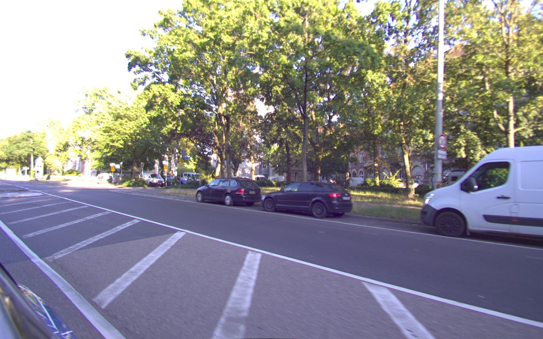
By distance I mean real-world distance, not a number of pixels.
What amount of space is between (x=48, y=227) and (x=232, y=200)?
8124 millimetres

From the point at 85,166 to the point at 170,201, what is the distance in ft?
169

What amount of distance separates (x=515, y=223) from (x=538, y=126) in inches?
411

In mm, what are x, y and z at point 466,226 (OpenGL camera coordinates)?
(5278, -1483, -7477)

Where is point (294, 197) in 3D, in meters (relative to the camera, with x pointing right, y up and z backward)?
(1.12, -1.15, -11.68)

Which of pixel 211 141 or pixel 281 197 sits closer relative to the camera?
pixel 281 197

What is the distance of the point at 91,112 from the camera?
5526 cm

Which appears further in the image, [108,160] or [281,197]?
[108,160]

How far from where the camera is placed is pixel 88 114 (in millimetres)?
52893

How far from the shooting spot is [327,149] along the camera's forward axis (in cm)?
2423

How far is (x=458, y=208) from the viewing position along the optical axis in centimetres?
785

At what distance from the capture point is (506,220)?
22.8ft

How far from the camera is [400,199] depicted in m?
15.5

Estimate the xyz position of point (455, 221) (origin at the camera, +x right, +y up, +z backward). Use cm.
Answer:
(510, -139, -764)

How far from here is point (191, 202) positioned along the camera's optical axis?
15.2 meters

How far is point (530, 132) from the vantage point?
13716 millimetres

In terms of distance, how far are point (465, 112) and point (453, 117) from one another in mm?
1493

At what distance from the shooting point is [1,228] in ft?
23.2

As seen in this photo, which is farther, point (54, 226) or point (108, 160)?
point (108, 160)

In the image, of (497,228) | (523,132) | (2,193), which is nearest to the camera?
(497,228)

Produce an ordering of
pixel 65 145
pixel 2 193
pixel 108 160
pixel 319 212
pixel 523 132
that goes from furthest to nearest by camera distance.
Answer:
pixel 65 145, pixel 108 160, pixel 2 193, pixel 523 132, pixel 319 212

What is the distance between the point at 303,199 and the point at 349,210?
1.83 metres

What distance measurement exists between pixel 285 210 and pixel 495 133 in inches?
531
